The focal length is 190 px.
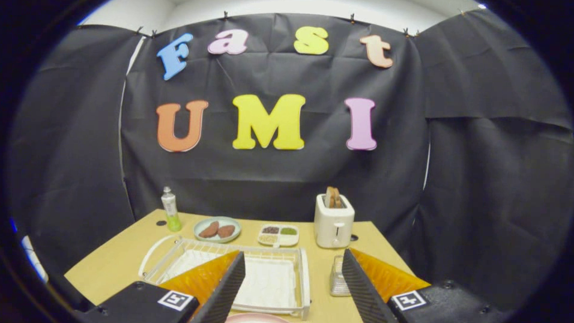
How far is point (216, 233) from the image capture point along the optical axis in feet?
2.23

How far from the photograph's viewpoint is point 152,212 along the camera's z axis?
84.2cm

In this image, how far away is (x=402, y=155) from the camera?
3.007ft

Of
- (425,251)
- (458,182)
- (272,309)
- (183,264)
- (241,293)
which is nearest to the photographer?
(272,309)

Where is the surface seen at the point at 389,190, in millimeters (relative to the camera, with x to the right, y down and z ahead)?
(555, 172, 936)

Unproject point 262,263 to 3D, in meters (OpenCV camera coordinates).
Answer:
(-0.078, 0.354, 0.508)

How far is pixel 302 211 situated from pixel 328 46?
41.01 inches

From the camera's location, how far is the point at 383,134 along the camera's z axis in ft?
3.00

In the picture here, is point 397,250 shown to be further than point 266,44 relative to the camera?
Yes

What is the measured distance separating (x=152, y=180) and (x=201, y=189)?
1.048ft

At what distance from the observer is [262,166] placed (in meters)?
0.93

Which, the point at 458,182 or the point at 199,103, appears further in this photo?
the point at 199,103

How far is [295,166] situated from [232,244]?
0.50 meters

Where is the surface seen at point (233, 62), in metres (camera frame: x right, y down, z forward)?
(-0.284, -0.600, 0.860)

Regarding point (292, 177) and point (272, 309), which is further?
point (292, 177)

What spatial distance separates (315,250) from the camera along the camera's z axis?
599mm

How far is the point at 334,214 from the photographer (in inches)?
23.87

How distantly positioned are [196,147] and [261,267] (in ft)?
2.34

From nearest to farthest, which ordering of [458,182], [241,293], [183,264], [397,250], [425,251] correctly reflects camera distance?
[241,293] < [183,264] < [458,182] < [425,251] < [397,250]

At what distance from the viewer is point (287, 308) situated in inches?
11.19

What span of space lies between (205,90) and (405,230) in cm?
145.4

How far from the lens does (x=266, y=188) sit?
3.084ft

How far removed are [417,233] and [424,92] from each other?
971 mm
